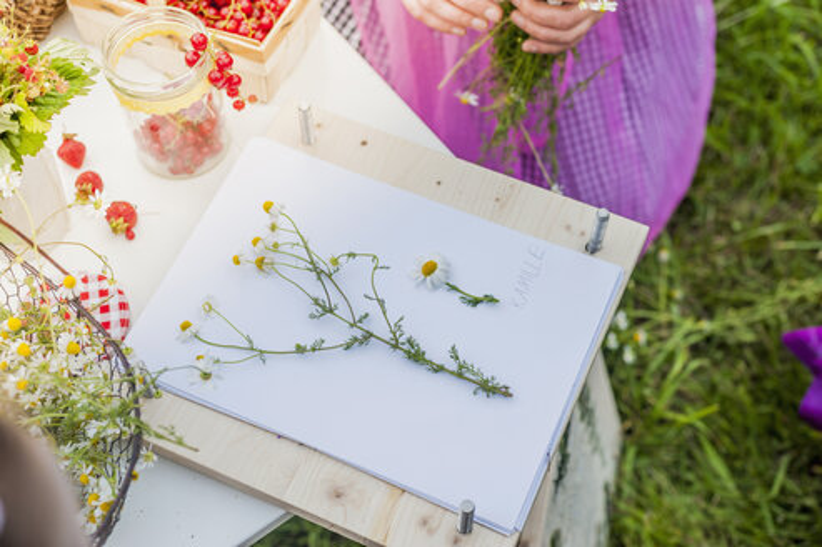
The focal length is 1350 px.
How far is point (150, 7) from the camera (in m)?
1.00
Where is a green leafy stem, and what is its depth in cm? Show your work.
Position in the image: (345, 311)
Endpoints: (235, 260), (509, 391)
Size in the image = sqrt((509 - 235)^2 + (391 - 260)^2) = 304 px
Actual size: about 21.8 cm
Distance = focal length * actual size / size in the image = 1350 * 21.8 / 304 = 96.8 cm
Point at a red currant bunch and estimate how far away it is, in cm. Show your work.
Position in the image: (219, 67)
Endpoints: (192, 35), (244, 107)
Size in the image = sqrt((244 - 192)^2 + (107 - 35)^2) = 89 px
Actual size: about 6.4 cm
Distance = focal length * actual size / size in the image = 1350 * 6.4 / 89 = 97.1 cm
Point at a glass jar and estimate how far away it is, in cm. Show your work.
Position in the image: (165, 92)
Endpoints: (139, 12), (194, 175)
Size in the image = sqrt((194 - 139)^2 + (175 - 12)^2) = 172 px
Actual size: about 13.0 cm
Distance = focal length * actual size / size in the image = 1350 * 13.0 / 172 = 102.0 cm
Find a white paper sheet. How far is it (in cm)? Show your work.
Position in the image: (372, 376)
Endpoints: (179, 259), (576, 396)
Size in the image = sqrt((576 - 179)^2 + (396 - 259)^2) = 420 px
Actual size: about 29.9 cm
Distance = focal length * actual size / size in the image = 1350 * 29.9 / 420 = 96.1 cm
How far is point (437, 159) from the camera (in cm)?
104.0
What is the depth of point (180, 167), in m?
1.04
